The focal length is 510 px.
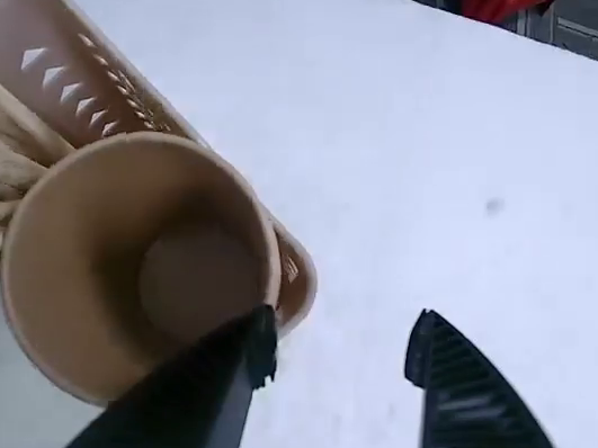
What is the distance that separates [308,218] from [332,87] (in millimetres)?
104

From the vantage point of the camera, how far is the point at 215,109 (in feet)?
1.15

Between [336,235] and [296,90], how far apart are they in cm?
11.0

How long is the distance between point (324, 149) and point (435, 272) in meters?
0.12

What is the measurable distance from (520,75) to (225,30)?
23.7cm

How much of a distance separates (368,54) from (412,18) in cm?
5.4

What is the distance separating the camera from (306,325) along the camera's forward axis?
32.4 centimetres

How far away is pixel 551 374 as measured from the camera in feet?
1.15

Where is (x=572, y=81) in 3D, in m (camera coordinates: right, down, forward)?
(0.226, -0.118, 0.424)

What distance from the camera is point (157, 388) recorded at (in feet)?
0.32

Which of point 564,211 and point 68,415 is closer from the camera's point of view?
point 68,415

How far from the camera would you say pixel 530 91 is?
0.41 meters

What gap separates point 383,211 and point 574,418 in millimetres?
192

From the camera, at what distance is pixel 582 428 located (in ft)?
1.13

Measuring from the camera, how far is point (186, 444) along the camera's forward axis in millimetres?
85

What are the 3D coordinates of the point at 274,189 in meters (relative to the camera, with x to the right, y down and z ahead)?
(-0.017, -0.023, 0.344)

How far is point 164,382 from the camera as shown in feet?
0.33

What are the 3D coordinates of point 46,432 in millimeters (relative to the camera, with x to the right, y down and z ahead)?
(-139, 115, 277)

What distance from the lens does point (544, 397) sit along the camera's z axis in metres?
0.34

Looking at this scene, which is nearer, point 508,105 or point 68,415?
point 68,415

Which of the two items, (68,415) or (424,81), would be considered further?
(424,81)
